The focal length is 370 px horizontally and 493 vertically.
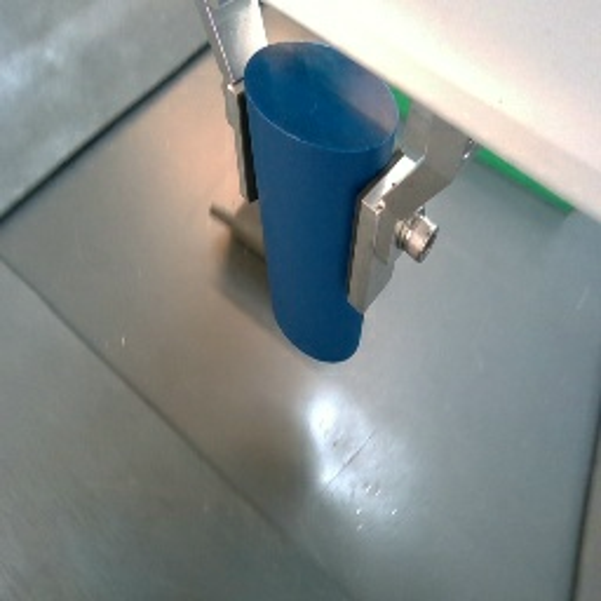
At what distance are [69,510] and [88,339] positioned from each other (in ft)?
0.45

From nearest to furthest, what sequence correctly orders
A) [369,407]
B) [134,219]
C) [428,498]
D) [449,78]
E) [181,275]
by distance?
[449,78]
[428,498]
[369,407]
[181,275]
[134,219]

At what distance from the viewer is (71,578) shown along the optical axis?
161 mm

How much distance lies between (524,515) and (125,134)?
44.9 centimetres

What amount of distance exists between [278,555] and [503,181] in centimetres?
36.1

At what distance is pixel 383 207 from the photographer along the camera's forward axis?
10.7 centimetres

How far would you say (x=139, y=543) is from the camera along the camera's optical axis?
186 mm

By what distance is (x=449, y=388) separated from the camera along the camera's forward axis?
0.955 ft

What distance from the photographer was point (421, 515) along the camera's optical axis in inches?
9.90

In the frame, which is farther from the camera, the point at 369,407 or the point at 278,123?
the point at 369,407

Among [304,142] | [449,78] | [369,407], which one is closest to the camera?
[449,78]

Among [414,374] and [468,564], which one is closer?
[468,564]

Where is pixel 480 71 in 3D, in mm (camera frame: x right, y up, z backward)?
(32, 29, -62)

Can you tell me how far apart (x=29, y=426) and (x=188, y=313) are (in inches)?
5.08

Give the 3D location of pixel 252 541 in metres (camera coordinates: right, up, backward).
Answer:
(-0.025, -0.109, -0.219)

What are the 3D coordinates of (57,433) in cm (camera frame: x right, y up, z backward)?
(-13.7, -5.8, -21.1)

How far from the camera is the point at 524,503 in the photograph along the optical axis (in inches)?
10.13

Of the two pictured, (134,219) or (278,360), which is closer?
(278,360)

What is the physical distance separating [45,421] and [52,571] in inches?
2.98

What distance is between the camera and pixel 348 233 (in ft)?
0.41

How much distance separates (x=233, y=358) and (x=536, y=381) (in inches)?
9.73

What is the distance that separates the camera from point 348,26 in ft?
0.25

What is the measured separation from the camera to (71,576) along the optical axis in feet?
0.53
